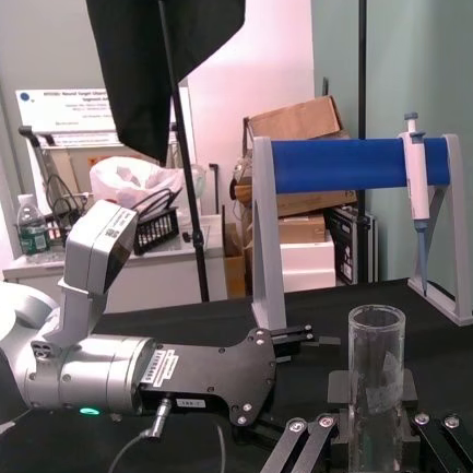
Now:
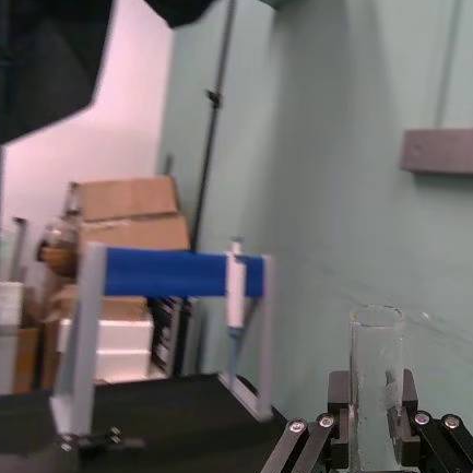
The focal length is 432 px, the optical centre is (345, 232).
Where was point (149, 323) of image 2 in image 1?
[331, 244]
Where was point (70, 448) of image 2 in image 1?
[263, 342]
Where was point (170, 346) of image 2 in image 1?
[353, 263]
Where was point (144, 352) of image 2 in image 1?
[330, 270]
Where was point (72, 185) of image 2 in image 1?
[244, 121]
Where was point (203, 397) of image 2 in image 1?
[394, 301]
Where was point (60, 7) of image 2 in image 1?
out of view
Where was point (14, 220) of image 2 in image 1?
[209, 165]
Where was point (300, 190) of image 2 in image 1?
[472, 72]
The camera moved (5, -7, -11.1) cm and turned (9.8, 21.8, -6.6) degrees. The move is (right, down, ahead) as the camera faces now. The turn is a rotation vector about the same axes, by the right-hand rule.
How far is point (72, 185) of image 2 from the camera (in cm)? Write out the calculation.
In image 1: (244, 121)
Lens distortion: small
Corrected for the turn = (244, 121) rotated by (-9.8, -21.8, 6.6) degrees = (63, 163)
Parallax in y = 163 - 185 = -22 px
Pixels from centre = 163 - 232 = -69 px
Depth = (focal length * move down - pixels from centre * move ahead) / parallax = (432 * (-7) - (-69) * (-11.1)) / (-22) = (-3024 - 765.9) / (-22) = -3789.9 / (-22) = 172.3 cm
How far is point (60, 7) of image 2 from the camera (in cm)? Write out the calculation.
In image 1: out of view, so can't triangulate
Estimated depth: about 108.2 cm
